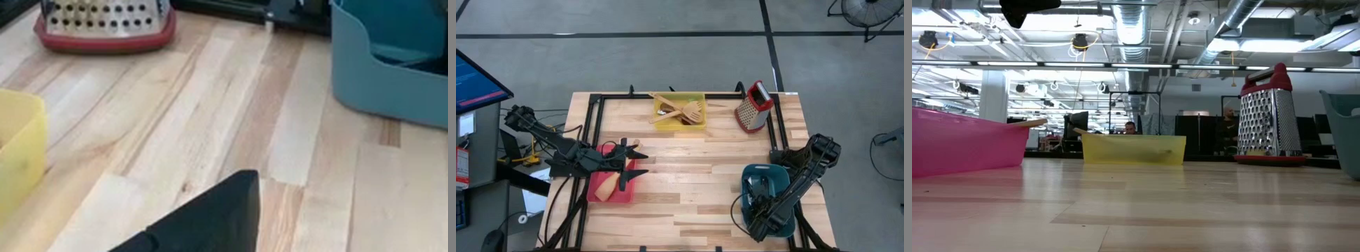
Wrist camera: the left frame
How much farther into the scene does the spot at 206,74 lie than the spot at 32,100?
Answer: Just about 16.4 cm.
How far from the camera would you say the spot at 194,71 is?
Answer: Somewhere near 61.6 cm.
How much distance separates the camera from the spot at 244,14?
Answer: About 71.9 cm from the camera.
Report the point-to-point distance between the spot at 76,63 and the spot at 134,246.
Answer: Straight line: 57.8 cm.
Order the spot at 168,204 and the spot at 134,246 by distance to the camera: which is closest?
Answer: It's the spot at 134,246.
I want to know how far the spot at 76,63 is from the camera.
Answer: The camera is 62.6 cm from the spot at 76,63.
